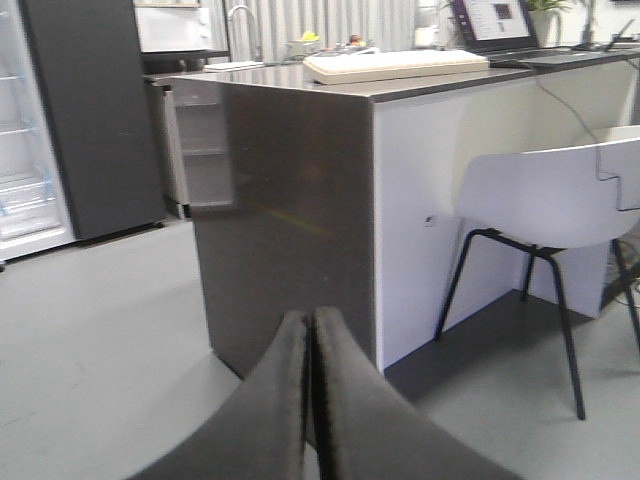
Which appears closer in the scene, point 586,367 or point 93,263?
point 586,367

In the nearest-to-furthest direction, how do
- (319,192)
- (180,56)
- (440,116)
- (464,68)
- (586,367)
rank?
(319,192)
(464,68)
(440,116)
(586,367)
(180,56)

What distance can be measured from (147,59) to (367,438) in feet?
9.84

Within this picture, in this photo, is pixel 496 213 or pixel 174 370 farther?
pixel 174 370

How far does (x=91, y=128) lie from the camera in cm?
247.7

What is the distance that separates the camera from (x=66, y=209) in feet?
8.42

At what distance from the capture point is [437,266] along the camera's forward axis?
1.60 meters

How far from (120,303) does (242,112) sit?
4.095ft

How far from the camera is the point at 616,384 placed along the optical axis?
4.826ft

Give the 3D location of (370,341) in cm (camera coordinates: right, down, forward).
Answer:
(12.6, 24.8, 101.0)

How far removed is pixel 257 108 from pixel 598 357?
52.89 inches

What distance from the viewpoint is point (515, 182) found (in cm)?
128.7

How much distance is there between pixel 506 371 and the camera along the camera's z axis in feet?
5.09

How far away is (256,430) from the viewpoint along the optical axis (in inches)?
2.72

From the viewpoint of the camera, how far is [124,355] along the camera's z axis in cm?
170.9

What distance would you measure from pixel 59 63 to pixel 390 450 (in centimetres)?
265.1

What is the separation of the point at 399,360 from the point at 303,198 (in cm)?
82.2

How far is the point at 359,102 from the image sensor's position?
0.85 m

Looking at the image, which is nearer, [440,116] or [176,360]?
[440,116]

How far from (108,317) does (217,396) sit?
2.290 ft

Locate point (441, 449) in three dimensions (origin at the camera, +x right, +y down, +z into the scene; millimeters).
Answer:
(17, 30, 64)

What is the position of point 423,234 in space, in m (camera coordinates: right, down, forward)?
(0.347, 0.044, 1.497)

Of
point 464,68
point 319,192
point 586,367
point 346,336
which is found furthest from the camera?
point 586,367
